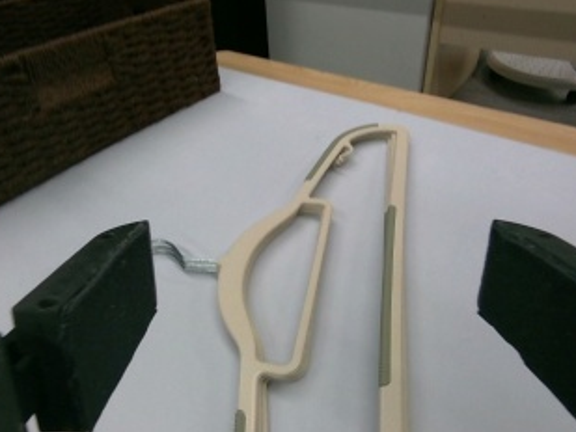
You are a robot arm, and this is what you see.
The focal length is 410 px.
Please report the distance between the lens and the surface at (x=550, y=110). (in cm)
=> ~158.9 cm
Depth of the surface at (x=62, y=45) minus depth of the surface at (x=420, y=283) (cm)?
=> ~9.5 cm
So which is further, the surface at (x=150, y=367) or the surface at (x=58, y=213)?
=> the surface at (x=58, y=213)
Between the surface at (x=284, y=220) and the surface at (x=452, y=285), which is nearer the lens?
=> the surface at (x=452, y=285)
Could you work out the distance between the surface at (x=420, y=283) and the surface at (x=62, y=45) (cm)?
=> ~37.9 cm
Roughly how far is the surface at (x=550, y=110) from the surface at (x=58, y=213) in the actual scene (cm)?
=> ~178.4 cm
